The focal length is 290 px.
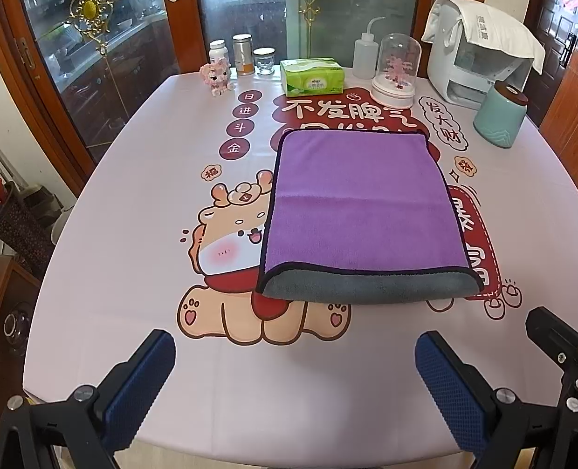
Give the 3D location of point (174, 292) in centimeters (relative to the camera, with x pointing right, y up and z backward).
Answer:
(-14.8, -7.3, -34.4)

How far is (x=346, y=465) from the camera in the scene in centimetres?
22.5

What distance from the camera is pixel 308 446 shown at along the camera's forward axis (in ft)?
0.78

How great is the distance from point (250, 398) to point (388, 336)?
17.3cm

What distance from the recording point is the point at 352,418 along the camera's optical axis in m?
0.26

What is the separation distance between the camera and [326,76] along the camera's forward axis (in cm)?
56.8

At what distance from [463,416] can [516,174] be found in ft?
2.06

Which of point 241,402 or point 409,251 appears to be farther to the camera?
point 409,251

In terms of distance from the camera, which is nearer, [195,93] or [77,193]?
[195,93]

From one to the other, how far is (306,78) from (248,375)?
1.893 ft

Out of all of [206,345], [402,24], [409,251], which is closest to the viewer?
[206,345]

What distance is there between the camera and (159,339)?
0.09m

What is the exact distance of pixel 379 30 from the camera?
647mm

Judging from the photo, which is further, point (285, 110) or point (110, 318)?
point (285, 110)

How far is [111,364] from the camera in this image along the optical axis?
0.941ft

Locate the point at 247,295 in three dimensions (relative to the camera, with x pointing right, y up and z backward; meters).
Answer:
(-0.051, -0.074, -0.340)

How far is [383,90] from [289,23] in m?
0.36

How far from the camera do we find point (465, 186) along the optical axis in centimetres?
44.1

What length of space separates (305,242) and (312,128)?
0.27m

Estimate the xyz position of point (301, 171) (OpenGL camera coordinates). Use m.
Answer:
(0.020, 0.101, -0.452)

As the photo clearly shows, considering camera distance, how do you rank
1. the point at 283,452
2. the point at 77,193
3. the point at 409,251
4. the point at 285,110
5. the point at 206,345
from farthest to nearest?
the point at 77,193 > the point at 285,110 > the point at 409,251 > the point at 206,345 > the point at 283,452

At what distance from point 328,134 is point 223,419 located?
0.48m

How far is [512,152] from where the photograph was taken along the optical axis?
20.15 inches
